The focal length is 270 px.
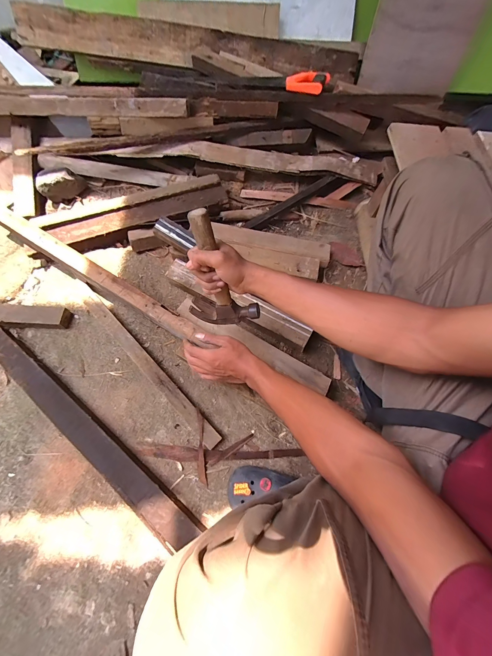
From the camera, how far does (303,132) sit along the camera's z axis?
2.656 ft

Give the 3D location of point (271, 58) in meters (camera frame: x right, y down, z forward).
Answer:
(0.079, -0.836, 0.837)

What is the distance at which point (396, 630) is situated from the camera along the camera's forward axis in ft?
0.58

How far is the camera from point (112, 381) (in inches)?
24.10

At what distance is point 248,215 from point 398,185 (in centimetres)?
53.0

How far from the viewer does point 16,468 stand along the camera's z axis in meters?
0.54

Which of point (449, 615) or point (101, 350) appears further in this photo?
point (101, 350)

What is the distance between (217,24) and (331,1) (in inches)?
13.81

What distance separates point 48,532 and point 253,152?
3.420 ft

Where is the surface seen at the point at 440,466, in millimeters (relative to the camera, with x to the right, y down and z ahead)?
(236, 169, 327)

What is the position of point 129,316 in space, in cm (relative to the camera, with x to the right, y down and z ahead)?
(-29.3, -2.8, 67.4)

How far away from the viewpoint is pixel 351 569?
0.591ft

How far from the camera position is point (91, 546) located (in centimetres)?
49.5

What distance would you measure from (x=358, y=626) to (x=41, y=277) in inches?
35.58

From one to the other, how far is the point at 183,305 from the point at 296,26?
36.96 inches

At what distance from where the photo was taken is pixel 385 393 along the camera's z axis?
1.460 feet

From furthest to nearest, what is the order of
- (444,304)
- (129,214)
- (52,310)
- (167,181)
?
(167,181) → (129,214) → (52,310) → (444,304)

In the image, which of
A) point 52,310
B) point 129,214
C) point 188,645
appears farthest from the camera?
point 129,214

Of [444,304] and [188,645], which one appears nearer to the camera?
[188,645]

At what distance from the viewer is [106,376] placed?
0.62 metres

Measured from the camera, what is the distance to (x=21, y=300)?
0.70 m

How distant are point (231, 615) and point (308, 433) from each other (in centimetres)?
21.5

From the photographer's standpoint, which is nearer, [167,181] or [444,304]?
[444,304]
